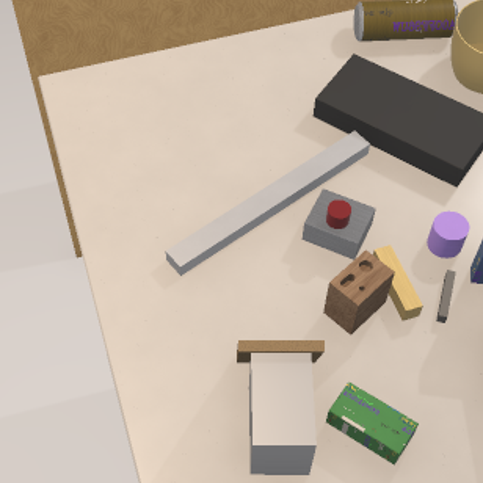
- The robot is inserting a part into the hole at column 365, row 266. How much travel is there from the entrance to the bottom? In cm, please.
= 1
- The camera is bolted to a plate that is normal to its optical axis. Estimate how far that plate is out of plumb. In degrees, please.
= 55
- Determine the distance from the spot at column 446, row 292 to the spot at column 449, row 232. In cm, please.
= 7
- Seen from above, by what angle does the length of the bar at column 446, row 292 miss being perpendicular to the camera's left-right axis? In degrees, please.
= 14
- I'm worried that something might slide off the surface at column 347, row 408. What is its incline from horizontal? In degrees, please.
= 1
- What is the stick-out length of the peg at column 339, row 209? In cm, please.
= 2
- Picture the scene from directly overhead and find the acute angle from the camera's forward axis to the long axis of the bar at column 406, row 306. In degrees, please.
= 21
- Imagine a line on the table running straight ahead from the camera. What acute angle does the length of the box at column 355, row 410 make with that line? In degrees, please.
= 57
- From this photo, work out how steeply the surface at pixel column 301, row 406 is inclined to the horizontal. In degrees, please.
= 0
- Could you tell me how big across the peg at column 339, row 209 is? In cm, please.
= 3
